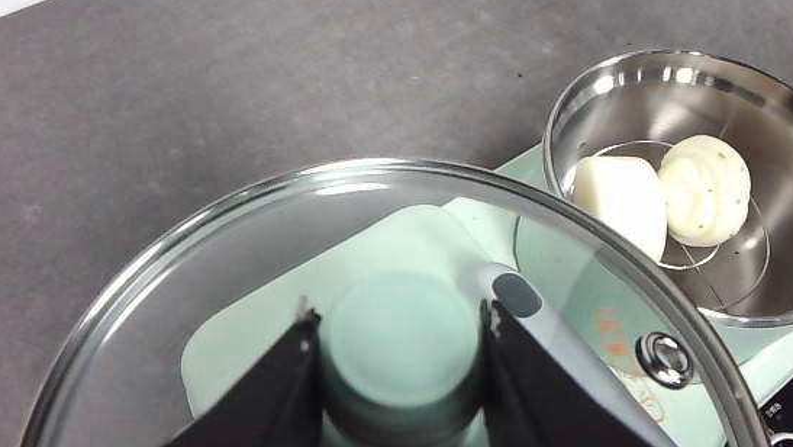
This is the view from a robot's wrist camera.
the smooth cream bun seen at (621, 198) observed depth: 33.8 centimeters
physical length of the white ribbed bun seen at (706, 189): 6.1 centimeters
